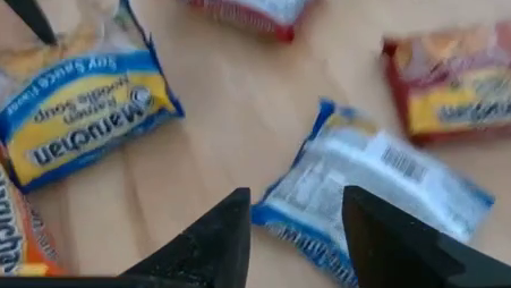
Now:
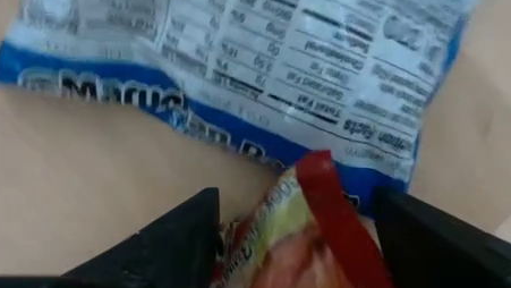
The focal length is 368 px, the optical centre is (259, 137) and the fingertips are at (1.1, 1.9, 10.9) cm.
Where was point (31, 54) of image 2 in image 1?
[279, 213]
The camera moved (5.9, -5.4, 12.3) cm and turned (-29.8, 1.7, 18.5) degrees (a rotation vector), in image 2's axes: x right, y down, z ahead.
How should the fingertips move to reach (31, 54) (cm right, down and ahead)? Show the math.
In image 1: (279, 213)
Lens distortion: small
Without the rotation = (279, 213) rotated by (29.8, -1.7, -18.5) degrees = (260, 11)
Parallax in x = 260 - 31 = 229 px
Pixels from centre = 260 - 259 = 1 px
Depth = (focal length * move right - pixels from centre * move ahead) / parallax = (368 * 5.9 - 1 * 12.3) / 229 = (2171.2 - 12.3) / 229 = 2158.9 / 229 = 9.4 cm
Right of the camera = (x - centre x) * depth / focal length = (31 - 259) * 9.4 / 368 = -5.8 cm
Down from the camera = (y - centre y) * depth / focal length = (54 - 137) * 9.4 / 368 = -2.1 cm
From the fingertips = (right, down, depth) - fingertips = (-5.8, -2.1, 9.4) - (1.1, 1.9, 10.9) = (-6.9, -4.0, -1.5) cm
Between the fingers? no
